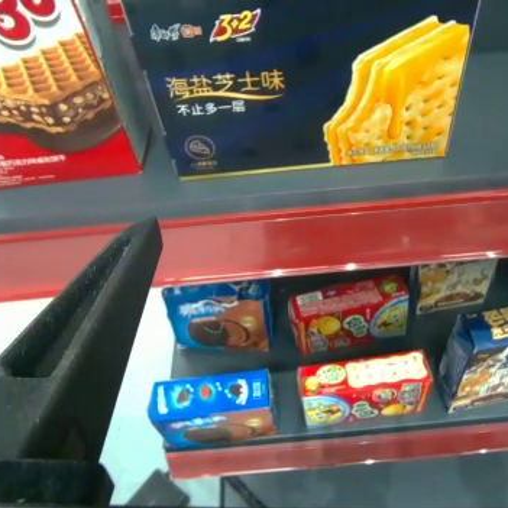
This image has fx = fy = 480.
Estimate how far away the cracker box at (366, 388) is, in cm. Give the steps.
Actual size ≈ 14.3 cm
Edge pixels: (302, 398), (431, 379)
Size in the image = √((431 − 302)² + (398 − 379)²) = 130 px
Distance = focal length × actual size / size in the image = 480 × 14.3 / 130 = 52.8 cm
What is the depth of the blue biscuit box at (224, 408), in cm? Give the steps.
Actual size ≈ 12.9 cm
Edge pixels: (149, 417), (271, 403)
Size in the image = √((271 − 149)² + (417 − 403)²) = 123 px
Distance = focal length × actual size / size in the image = 480 × 12.9 / 123 = 50.3 cm
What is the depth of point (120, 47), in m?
0.242
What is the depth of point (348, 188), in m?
0.253
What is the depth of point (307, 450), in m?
0.563
